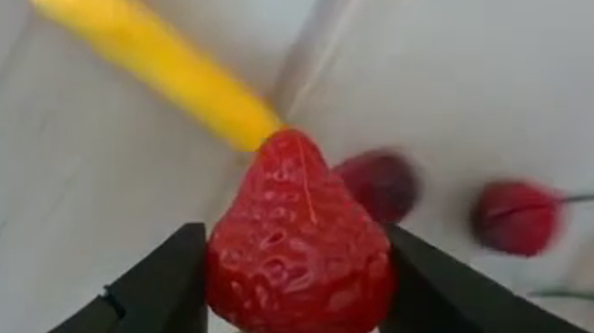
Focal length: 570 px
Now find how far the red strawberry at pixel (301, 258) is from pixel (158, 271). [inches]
Roughly 0.8 inches.
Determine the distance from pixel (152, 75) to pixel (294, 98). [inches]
Straight line: 1.4 inches.
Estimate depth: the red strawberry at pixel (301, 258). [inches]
3.3 inches.
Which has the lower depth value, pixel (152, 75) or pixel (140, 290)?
Pixel (140, 290) is closer to the camera.
